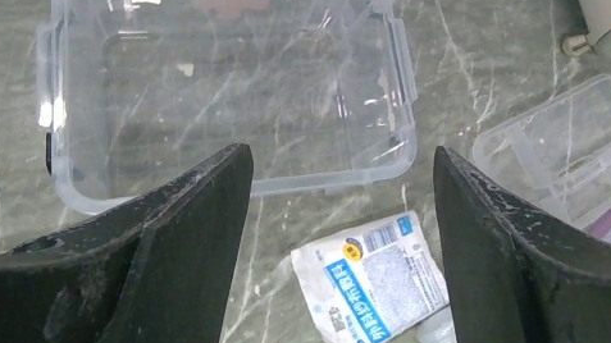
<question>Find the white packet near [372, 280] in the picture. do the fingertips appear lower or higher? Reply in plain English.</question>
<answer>The fingertips are higher in the picture.</answer>
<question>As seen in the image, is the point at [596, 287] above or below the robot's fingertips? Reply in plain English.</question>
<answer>In the image, the point at [596, 287] is below the robot's fingertips.</answer>
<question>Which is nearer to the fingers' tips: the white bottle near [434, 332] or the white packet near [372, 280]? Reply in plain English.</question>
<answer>The closer one is the white packet.</answer>
